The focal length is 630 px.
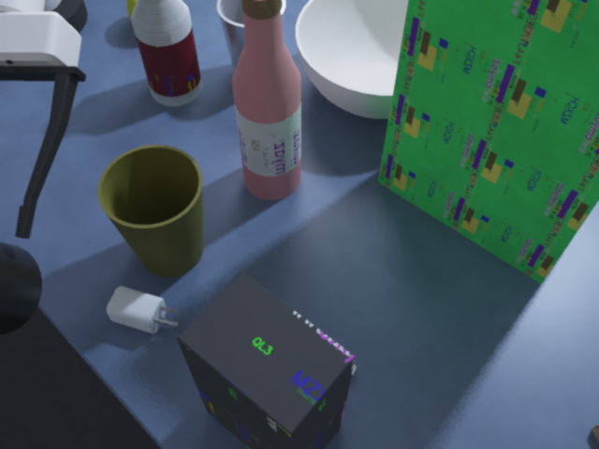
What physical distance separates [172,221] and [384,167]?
0.233m

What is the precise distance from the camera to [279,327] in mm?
402

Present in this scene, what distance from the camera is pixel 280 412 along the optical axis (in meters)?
0.372

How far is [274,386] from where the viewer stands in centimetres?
38.1

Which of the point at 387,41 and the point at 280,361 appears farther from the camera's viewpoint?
the point at 387,41

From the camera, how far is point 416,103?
540 millimetres

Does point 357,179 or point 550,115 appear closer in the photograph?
point 550,115

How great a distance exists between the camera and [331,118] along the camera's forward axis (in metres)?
0.710

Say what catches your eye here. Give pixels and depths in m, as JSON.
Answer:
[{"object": "cup", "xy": [156, 198], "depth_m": 0.596}, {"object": "plug", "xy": [139, 310], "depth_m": 0.549}]

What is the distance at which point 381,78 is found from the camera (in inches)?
29.09

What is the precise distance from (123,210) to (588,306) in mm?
434

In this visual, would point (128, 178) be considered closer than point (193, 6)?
Yes

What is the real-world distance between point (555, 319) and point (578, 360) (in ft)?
0.134

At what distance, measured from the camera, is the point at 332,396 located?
406 mm

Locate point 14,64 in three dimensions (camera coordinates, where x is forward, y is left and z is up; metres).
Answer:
(0.470, 0.212, 0.119)

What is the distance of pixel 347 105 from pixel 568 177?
245 mm

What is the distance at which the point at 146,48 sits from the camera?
2.147 feet

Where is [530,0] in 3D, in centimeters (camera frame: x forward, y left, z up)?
(40.6, -14.8, 14.4)
